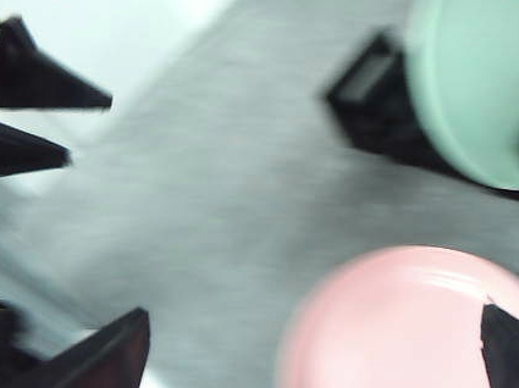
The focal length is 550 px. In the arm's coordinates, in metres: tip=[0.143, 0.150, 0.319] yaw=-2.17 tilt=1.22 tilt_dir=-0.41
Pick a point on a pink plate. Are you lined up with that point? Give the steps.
Pink plate: pixel (403, 370)
Going straight down, the gripper lands: below the picture
Gap right in the picture: about -0.068 m
Gap up in the picture: about 0.142 m
Picture right, in the arm's axes = (cos(yaw), sin(yaw)) = (cos(-2.17), sin(-2.17)) = (-0.564, -0.826)
Picture up, in the arm's axes = (-sin(yaw), cos(yaw)) = (0.826, -0.564)
Move = gap right * picture right + gap up * picture up = -0.068 * (-0.564, -0.826) + 0.142 * (0.826, -0.564) = (0.156, -0.024) m
Goal = tip + move = (0.143, 0.150) + (0.156, -0.024) = (0.299, 0.126) m
Distance to move = sqrt(0.156^2 + (-0.024)^2) = 0.158 m
Lined up (within 0.02 m)? 0.158 >= 0.02, so no
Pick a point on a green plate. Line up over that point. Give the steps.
Green plate: pixel (489, 54)
Going straight down, the gripper lands: below the picture
Gap right in the picture: about 0.070 m
Gap up in the picture: about 0.337 m
Picture right, in the arm's axes = (cos(yaw), sin(yaw)) = (cos(-2.17), sin(-2.17)) = (-0.564, -0.826)
Picture up, in the arm's axes = (-sin(yaw), cos(yaw)) = (0.826, -0.564)
Move = gap right * picture right + gap up * picture up = 0.070 * (-0.564, -0.826) + 0.337 * (0.826, -0.564) = (0.239, -0.248) m
Goal = tip + move = (0.143, 0.150) + (0.239, -0.248) = (0.382, -0.098) m
Distance to move = sqrt(0.239^2 + (-0.248)^2) = 0.344 m
Lined up before the move (within 0.02 m)? 0.344 >= 0.02, so no
